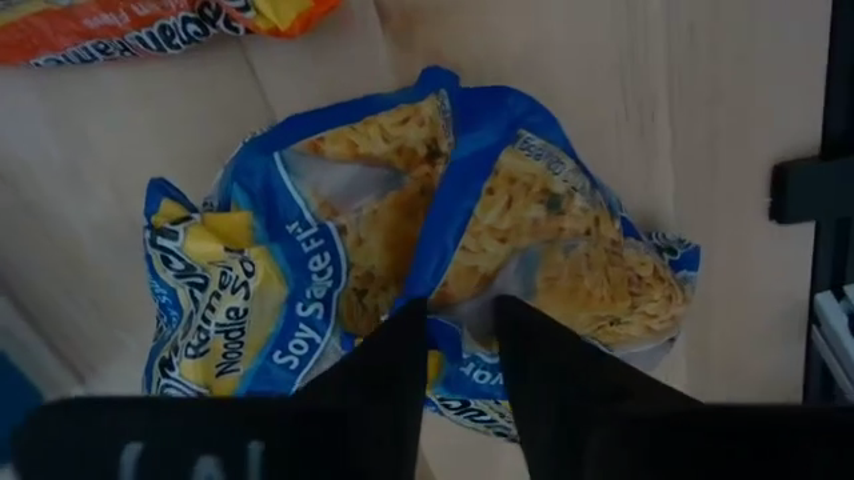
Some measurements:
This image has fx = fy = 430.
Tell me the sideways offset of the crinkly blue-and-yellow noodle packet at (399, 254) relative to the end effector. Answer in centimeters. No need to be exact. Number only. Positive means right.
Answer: -2
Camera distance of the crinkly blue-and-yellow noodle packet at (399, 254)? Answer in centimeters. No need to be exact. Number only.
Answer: 13
